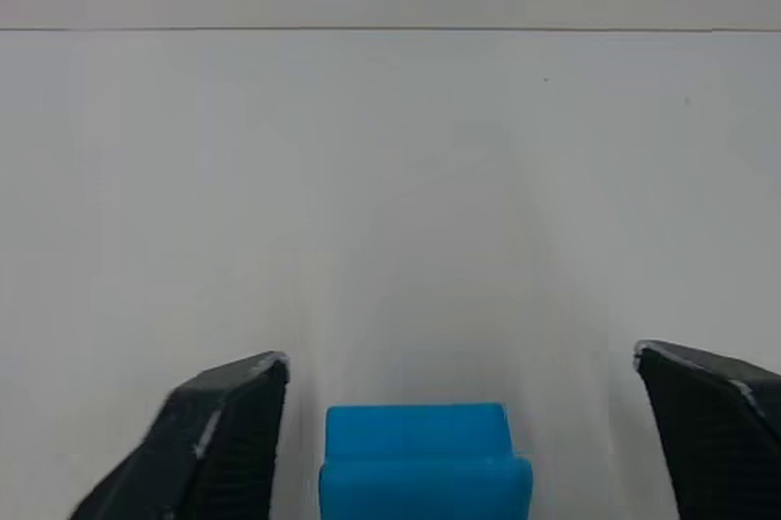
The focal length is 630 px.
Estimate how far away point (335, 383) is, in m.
0.132
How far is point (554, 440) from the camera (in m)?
0.126
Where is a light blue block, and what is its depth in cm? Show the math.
Position in the image: (425, 514)
Edges: (321, 517), (527, 513)
Size in the image = sqrt((527 - 321)**2 + (517 - 513)**2) = 206 px
Real size ~ 2.9 cm
Distance from the camera = focal length * real size / size in the image = 630 * 2.9 / 206 = 8.9 cm
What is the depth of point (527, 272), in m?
0.155
